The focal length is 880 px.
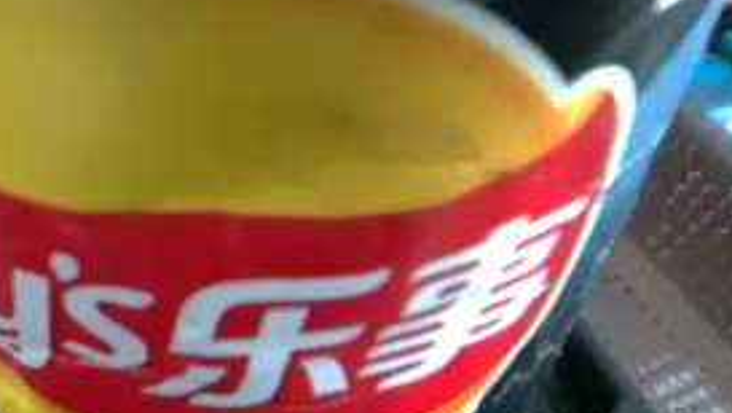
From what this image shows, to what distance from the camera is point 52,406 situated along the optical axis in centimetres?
5.8

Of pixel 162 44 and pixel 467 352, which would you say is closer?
pixel 162 44

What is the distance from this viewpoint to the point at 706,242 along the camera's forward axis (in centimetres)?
52.1

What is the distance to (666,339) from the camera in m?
0.515

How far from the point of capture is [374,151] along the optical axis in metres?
0.044

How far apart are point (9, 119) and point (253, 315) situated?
18 millimetres

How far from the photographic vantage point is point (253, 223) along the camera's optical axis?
0.046 meters

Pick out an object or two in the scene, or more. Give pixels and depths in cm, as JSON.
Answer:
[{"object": "chip can", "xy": [213, 237], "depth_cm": 4.6}]

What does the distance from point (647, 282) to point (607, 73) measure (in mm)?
509

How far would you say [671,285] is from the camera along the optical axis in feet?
1.765

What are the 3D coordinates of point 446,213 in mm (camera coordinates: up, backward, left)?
(0, -49, -4)

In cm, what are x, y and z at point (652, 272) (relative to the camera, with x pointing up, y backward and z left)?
(-3.6, -54.0, -15.5)

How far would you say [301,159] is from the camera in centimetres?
4.4

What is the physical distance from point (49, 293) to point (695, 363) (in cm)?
50.2

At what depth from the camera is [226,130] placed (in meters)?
0.042
